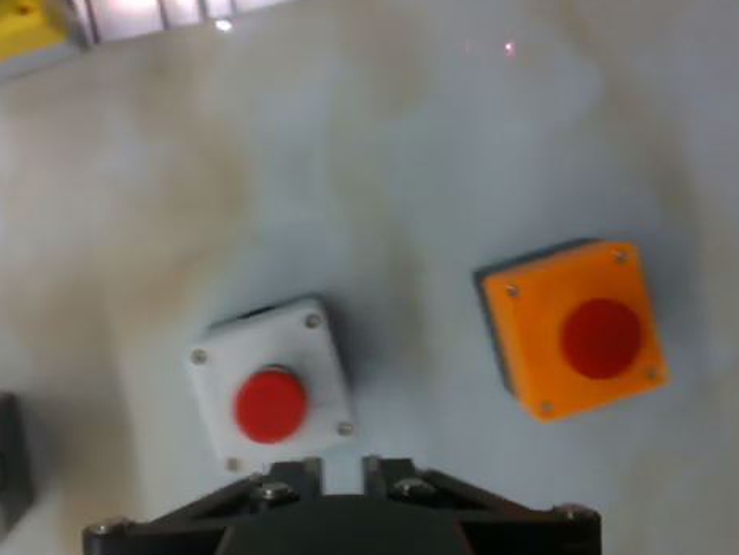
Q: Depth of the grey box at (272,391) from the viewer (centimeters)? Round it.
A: 33 centimeters or so.
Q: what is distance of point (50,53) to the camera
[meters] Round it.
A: Approximately 0.38 meters.
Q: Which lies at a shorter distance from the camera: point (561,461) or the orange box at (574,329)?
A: The orange box at (574,329) is the nearer one.
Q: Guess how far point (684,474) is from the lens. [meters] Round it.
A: Looks like 0.46 meters.
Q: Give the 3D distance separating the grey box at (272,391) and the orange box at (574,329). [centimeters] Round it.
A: Straight line: 15 centimeters.
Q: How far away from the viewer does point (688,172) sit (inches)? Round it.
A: 17 inches from the camera.
